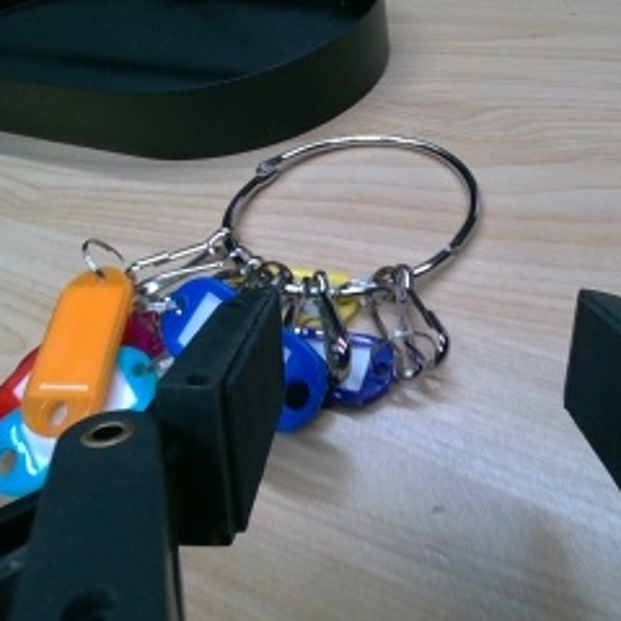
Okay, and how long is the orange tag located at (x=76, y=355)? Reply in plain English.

I'd say 1.8 inches.

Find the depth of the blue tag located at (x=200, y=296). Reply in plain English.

5.4 inches, roughly.

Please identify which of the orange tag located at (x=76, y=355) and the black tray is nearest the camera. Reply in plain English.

It looks like the orange tag is nearer.

